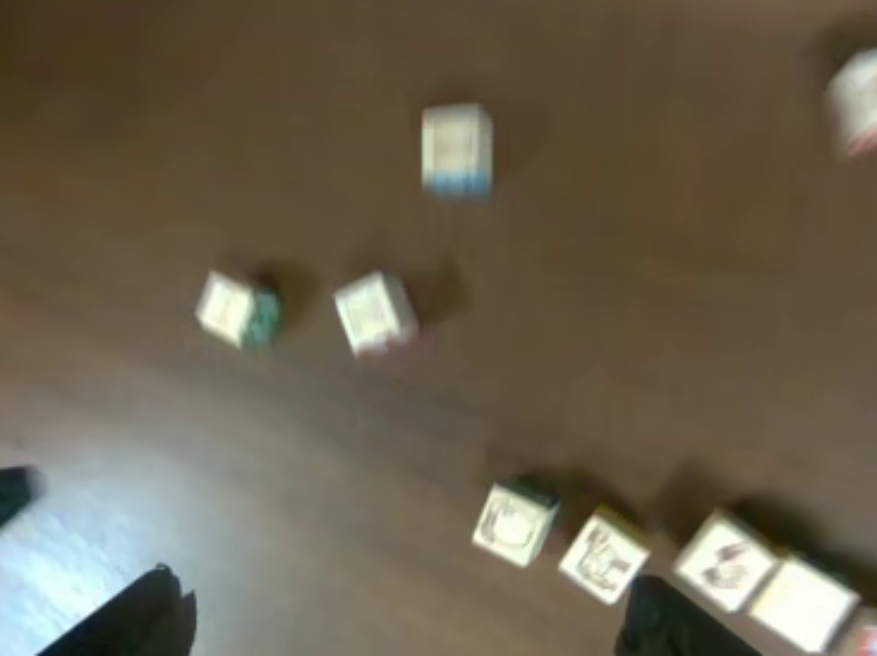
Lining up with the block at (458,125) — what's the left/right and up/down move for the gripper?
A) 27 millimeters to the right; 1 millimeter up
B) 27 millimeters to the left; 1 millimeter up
A

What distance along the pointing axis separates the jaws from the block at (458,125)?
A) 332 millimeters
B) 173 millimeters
A

